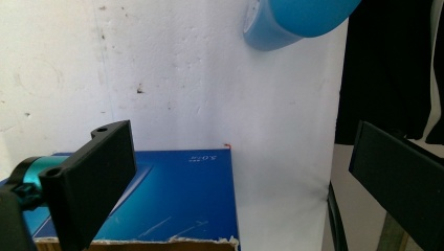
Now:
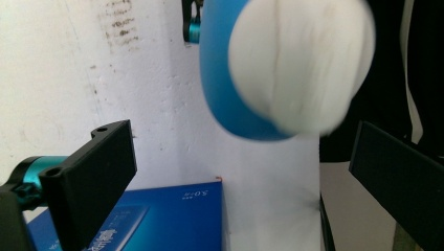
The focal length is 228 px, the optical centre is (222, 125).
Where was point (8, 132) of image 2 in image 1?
[1, 74]
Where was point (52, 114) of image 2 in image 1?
[53, 58]
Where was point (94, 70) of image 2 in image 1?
[104, 12]
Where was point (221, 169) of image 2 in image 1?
[231, 136]
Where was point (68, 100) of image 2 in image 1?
[72, 44]
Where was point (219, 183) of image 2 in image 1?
[228, 151]
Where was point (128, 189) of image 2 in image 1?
hidden
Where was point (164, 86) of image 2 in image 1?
[180, 38]
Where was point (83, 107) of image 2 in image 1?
[87, 53]
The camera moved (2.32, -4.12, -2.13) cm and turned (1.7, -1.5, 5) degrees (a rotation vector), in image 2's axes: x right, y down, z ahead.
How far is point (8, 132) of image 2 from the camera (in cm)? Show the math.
Match in image 1: (1, 74)
Lens distortion: small
Without the rotation = (1, 74) rotated by (-1.7, 1.5, -5) degrees = (10, 101)
Parallax in y = 101 - 132 = -31 px
Pixels from centre = 101 - 125 = -24 px
Depth = (focal length * move down - pixels from centre * move ahead) / parallax = (228 * (-4.12) - (-24) * (-2.13)) / (-31) = (-939.36 - 51.12) / (-31) = -990.48 / (-31) = 32.0 cm
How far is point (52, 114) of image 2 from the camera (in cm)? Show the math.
Match in image 1: (53, 58)
Lens distortion: small
Without the rotation = (53, 58) rotated by (-1.7, 1.5, -5) degrees = (59, 81)
Parallax in y = 81 - 114 = -33 px
Pixels from centre = 81 - 125 = -44 px
Depth = (focal length * move down - pixels from centre * move ahead) / parallax = (228 * (-4.12) - (-44) * (-2.13)) / (-33) = (-939.36 - 93.72) / (-33) = -1033.08 / (-33) = 31.3 cm
